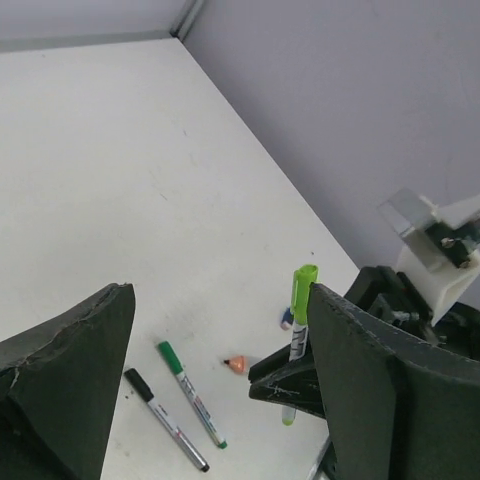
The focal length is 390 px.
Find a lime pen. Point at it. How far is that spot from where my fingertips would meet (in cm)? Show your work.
Where the fingertips would meet: pixel (218, 291), depth ≈ 14.9 cm
Lime pen: pixel (165, 349), depth ≈ 46.2 cm
Forward = object depth - fingertip depth = 46.2 - 14.9 = 31.3 cm
Right of the fingertips ≈ -6.3 cm
Down from the fingertips ≈ 10.6 cm
Total distance = √(forward² + right² + down²) = √(31.3² + (-6.3)² + 10.6²) = 33.6 cm
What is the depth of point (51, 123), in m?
0.530
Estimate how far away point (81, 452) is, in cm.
9.7
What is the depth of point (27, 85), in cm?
53.8
